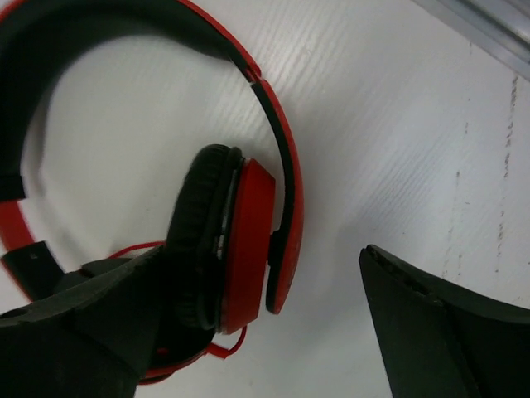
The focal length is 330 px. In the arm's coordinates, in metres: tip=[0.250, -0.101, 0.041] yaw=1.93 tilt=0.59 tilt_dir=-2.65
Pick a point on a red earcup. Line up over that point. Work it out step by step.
Red earcup: pixel (249, 240)
Spot straight below the gripper: (264, 252)
Gap right in the image ≈ -0.005 m
Gap up in the image ≈ 0.009 m
Image right, in the arm's axes = (cos(yaw), sin(yaw)) = (cos(1.93), sin(1.93)) = (-0.352, 0.936)
Image up, in the arm's axes = (-sin(yaw), cos(yaw)) = (-0.936, -0.352)
Move = gap right * image right + gap up * image up = -0.005 * (-0.352, 0.936) + 0.009 * (-0.936, -0.352) = (-0.007, -0.008) m
Goal = tip + move = (0.250, -0.101) + (-0.007, -0.008) = (0.243, -0.109) m
Distance to move = sqrt((-0.007)^2 + (-0.008)^2) = 0.011 m
Lined up already (within 0.02 m)? 0.011 < 0.02, so yes
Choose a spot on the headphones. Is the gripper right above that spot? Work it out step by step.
Headphones: pixel (219, 246)
Spot straight below the gripper: (264, 252)
Gap right in the image ≈ -0.016 m
Gap up in the image ≈ 0.009 m
Image right, in the arm's axes = (cos(yaw), sin(yaw)) = (cos(1.93), sin(1.93)) = (-0.352, 0.936)
Image up, in the arm's axes = (-sin(yaw), cos(yaw)) = (-0.936, -0.352)
Move = gap right * image right + gap up * image up = -0.016 * (-0.352, 0.936) + 0.009 * (-0.936, -0.352) = (-0.003, -0.018) m
Goal = tip + move = (0.250, -0.101) + (-0.003, -0.018) = (0.247, -0.119) m
Distance to move = sqrt((-0.003)^2 + (-0.018)^2) = 0.018 m
Lined up (within 0.02 m)? 0.018 < 0.02, so yes
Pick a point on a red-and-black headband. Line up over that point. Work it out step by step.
Red-and-black headband: pixel (45, 33)
Spot straight below the gripper: (264, 252)
Gap right in the image ≈ -0.113 m
Gap up in the image ≈ 0.101 m
Image right, in the arm's axes = (cos(yaw), sin(yaw)) = (cos(1.93), sin(1.93)) = (-0.352, 0.936)
Image up, in the arm's axes = (-sin(yaw), cos(yaw)) = (-0.936, -0.352)
Move = gap right * image right + gap up * image up = -0.113 * (-0.352, 0.936) + 0.101 * (-0.936, -0.352) = (-0.055, -0.141) m
Goal = tip + move = (0.250, -0.101) + (-0.055, -0.141) = (0.195, -0.242) m
Distance to move = sqrt((-0.055)^2 + (-0.141)^2) = 0.151 m
Lined up already (within 0.02 m)? 0.151 >= 0.02, so no
